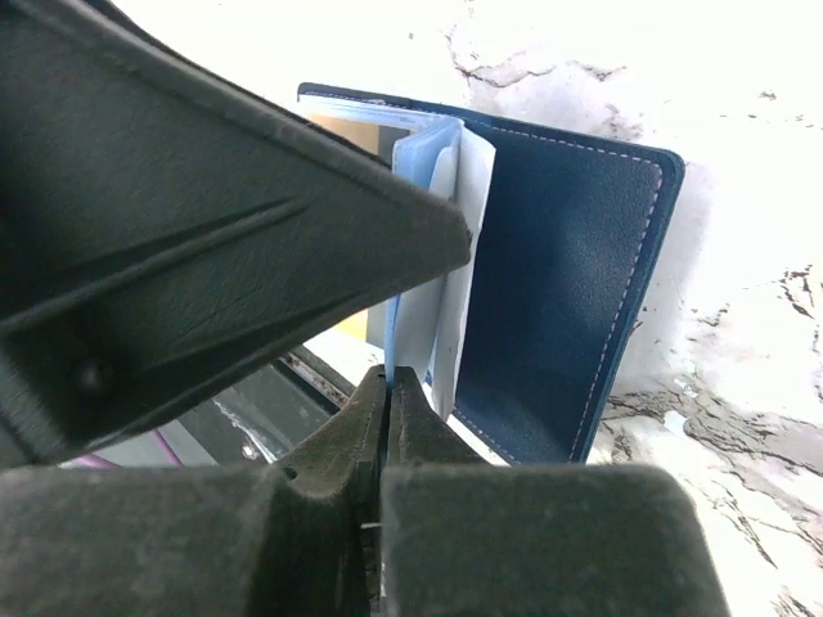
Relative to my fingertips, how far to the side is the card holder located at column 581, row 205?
My estimate is 5.0cm right.
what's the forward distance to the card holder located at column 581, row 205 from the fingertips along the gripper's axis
I'd say 2.7cm.
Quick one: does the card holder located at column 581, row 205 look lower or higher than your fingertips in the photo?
In the photo, the card holder located at column 581, row 205 appears higher than the fingertips.
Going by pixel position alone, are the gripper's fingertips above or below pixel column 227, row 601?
The gripper's fingertips appear above pixel column 227, row 601 in the photo.
